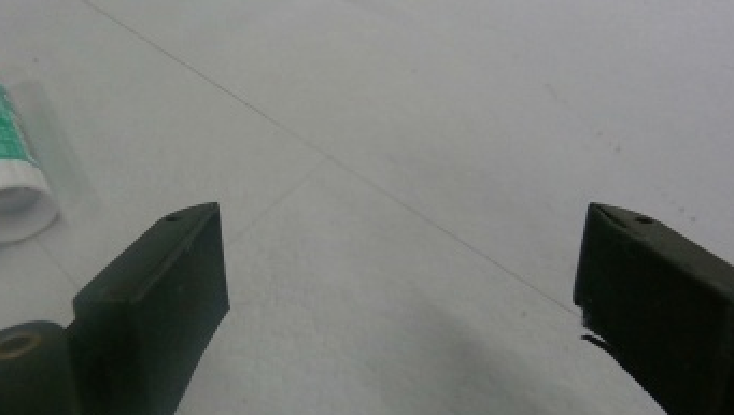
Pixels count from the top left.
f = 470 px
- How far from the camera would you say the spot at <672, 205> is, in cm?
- ~16.2 centimetres
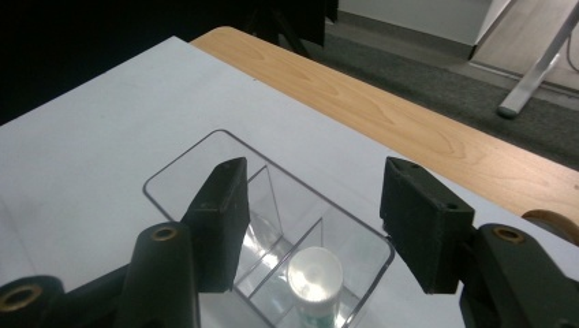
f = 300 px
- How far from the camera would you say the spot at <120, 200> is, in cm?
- ~28.8 centimetres
